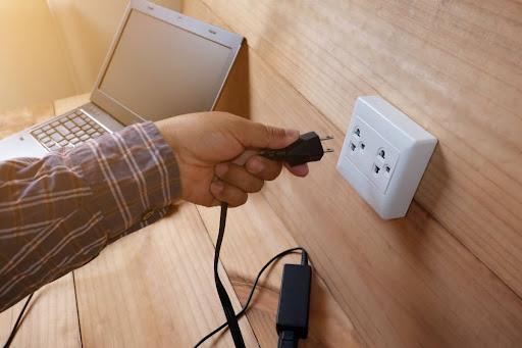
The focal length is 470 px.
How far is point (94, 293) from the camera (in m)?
0.81
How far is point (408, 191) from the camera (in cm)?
57.5
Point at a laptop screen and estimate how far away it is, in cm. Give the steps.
Pixel: (164, 68)
Opposite edges: (108, 64), (225, 73)
Span in pixels = √((225 − 108)² + (73 − 64)²) = 117 px
Actual span ≈ 26.0 cm
Depth = focal length × actual span / span in pixels = 470 × 26.0 / 117 = 104.4 cm
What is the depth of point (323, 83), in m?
0.70
